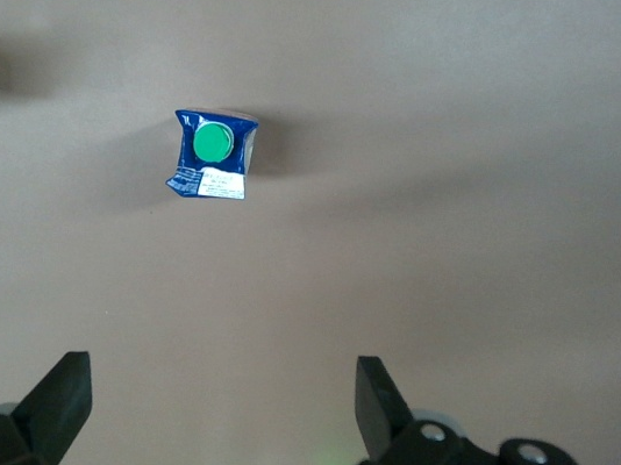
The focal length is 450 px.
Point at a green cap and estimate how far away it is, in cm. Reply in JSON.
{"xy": [214, 136], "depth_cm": 36.9}
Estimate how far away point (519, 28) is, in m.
0.544
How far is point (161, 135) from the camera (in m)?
0.564
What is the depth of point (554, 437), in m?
0.666
